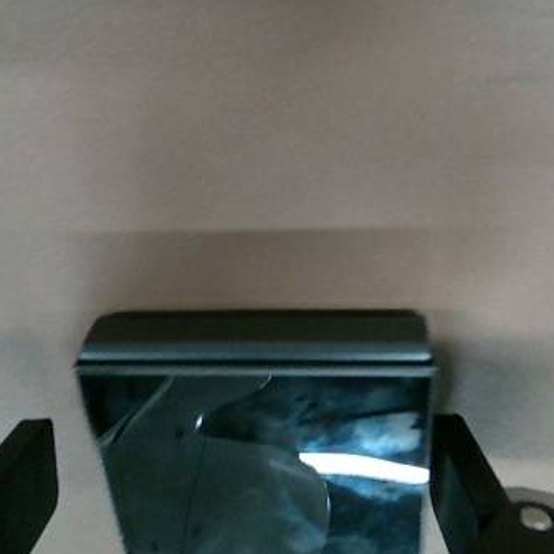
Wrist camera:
Right now, the black glossy phone at 257,458 is 3.0 cm from the gripper tips.
